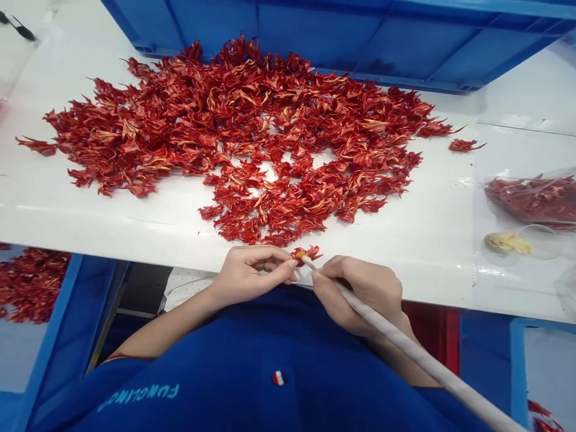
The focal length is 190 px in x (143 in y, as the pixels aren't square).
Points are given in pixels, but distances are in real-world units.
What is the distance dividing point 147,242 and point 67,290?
0.890 ft

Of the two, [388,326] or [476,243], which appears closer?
[388,326]

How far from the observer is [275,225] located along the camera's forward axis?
0.821 feet

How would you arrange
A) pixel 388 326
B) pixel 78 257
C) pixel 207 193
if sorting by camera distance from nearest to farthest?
pixel 388 326
pixel 207 193
pixel 78 257

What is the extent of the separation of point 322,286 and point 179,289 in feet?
0.989

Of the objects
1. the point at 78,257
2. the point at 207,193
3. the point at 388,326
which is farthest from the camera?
the point at 78,257

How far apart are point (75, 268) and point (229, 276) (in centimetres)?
36.7

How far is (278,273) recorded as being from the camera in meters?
0.202

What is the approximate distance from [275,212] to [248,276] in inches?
4.27

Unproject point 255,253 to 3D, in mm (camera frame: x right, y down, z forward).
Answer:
(-36, 54, 201)

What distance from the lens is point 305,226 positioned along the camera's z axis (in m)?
0.248

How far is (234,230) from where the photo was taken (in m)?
0.247

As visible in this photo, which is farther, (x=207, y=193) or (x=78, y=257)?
(x=78, y=257)

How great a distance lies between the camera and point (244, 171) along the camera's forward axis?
0.885 feet

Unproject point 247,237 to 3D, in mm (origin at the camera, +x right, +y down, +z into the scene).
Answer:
(-55, 38, 241)

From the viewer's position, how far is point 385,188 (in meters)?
0.303

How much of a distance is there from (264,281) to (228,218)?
0.379 ft

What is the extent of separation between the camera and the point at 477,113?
36.2 centimetres

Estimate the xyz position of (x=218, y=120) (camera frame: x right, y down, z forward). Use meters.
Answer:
(-0.106, -0.190, 0.272)

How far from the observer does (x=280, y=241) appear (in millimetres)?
250

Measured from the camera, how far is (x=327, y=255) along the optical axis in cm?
27.5

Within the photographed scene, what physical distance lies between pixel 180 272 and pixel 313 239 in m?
0.265
